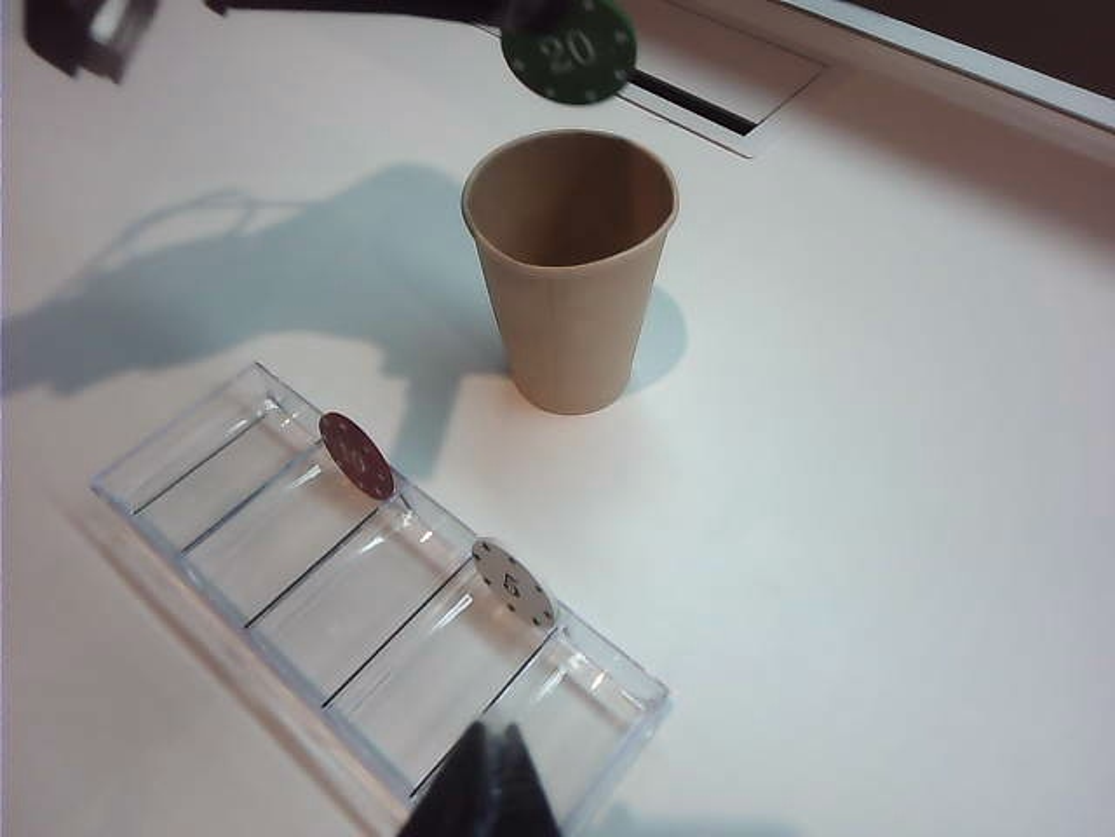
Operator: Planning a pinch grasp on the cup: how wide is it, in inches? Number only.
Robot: 2.6
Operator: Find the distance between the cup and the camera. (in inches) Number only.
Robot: 10.2
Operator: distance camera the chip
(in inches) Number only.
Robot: 8.7
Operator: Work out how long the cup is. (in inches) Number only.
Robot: 4.2
